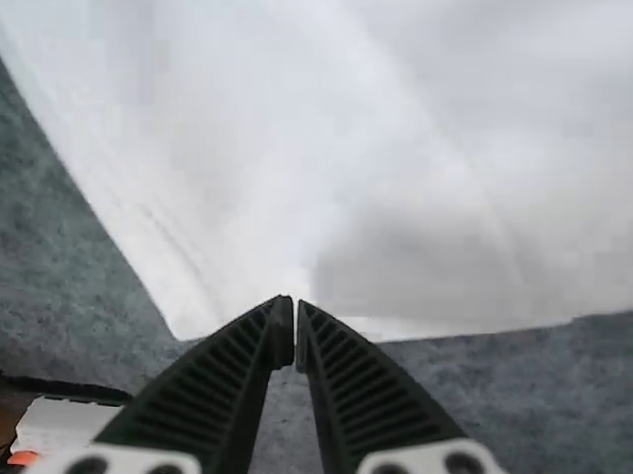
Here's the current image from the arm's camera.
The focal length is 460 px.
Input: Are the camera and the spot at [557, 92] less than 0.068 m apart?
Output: No.
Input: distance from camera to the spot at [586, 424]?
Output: Roughly 0.165 m.
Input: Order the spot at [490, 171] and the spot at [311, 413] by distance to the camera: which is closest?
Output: The spot at [490, 171].
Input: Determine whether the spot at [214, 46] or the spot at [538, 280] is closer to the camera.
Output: The spot at [214, 46].
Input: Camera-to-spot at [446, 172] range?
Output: Roughly 0.113 m.
